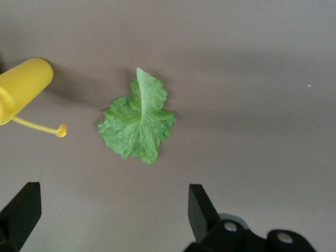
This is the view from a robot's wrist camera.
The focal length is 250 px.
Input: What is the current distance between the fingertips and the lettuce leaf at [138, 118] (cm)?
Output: 23.4 cm
